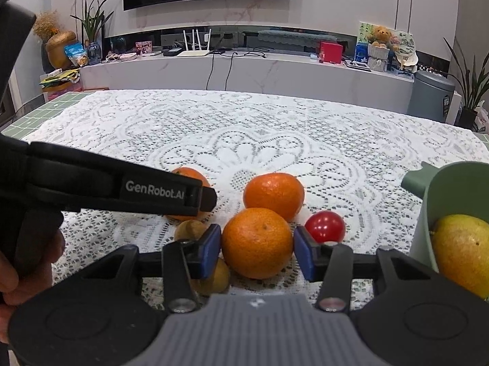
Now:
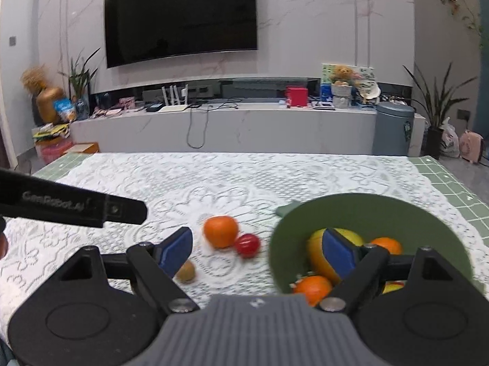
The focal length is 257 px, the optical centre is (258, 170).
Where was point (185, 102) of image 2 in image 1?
[207, 48]
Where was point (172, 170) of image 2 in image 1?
[193, 109]
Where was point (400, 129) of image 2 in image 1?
[439, 102]
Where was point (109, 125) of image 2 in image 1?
[122, 69]
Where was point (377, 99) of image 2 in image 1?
[414, 67]
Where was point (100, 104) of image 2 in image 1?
[114, 49]
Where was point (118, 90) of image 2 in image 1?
[134, 34]
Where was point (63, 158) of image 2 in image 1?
[60, 98]
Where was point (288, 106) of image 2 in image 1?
[320, 60]
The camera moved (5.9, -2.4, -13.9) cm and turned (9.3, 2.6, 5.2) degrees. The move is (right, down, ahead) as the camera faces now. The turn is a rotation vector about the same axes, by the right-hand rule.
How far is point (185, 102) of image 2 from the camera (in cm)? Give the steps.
Match in image 1: (207, 48)
Lens distortion: too large to triangulate
Depth ≈ 180.1 cm
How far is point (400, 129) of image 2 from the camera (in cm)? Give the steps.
Match in image 1: (439, 102)
Lens distortion: too large to triangulate
Depth ≈ 134.0 cm
